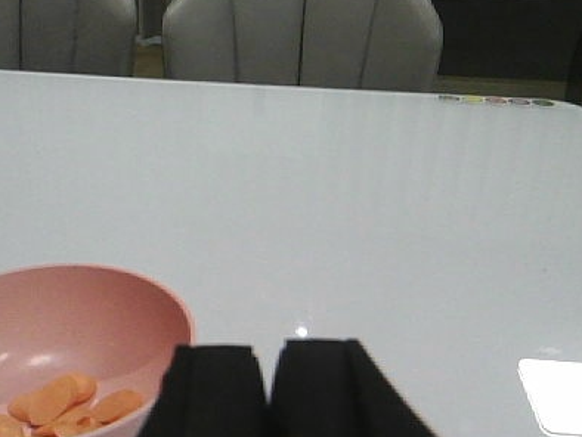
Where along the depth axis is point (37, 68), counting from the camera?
Close to 136.4 cm.

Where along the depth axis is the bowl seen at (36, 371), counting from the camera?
Close to 37.6 cm.

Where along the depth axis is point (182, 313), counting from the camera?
Close to 35.5 cm.

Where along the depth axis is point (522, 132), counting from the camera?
Close to 79.2 cm.

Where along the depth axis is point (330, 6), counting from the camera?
Close to 129.0 cm.

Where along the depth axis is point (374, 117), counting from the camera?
Close to 81.1 cm.

